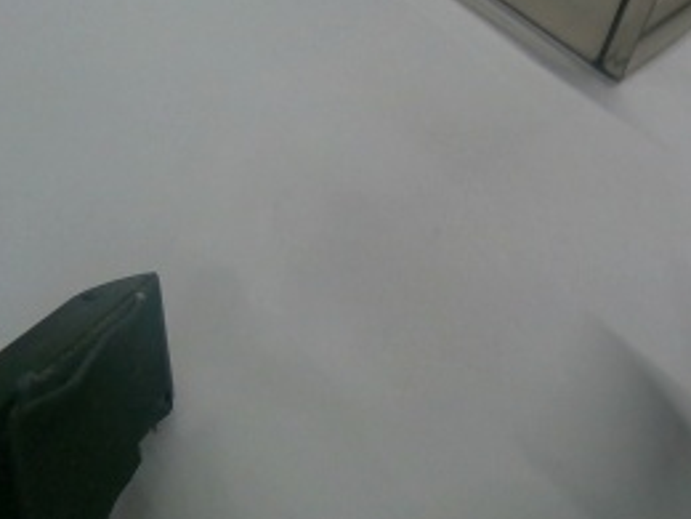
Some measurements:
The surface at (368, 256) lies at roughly 12.8 centimetres from the camera.
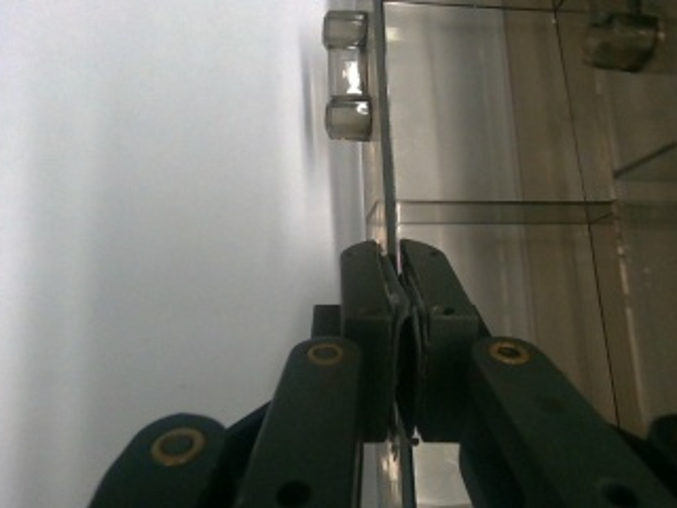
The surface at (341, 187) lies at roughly 13.5 centimetres from the camera.
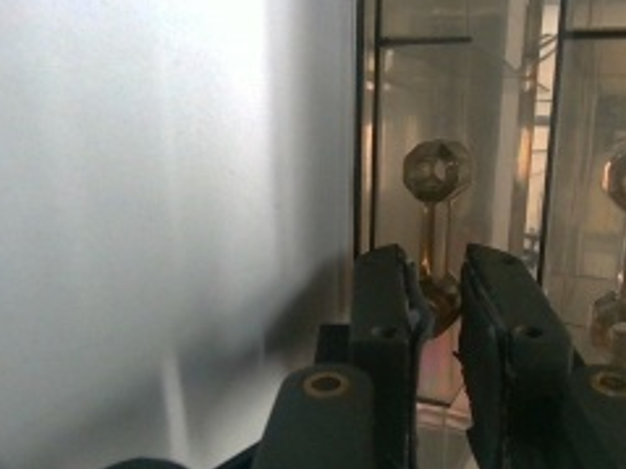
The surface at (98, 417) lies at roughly 7.3 centimetres from the camera.
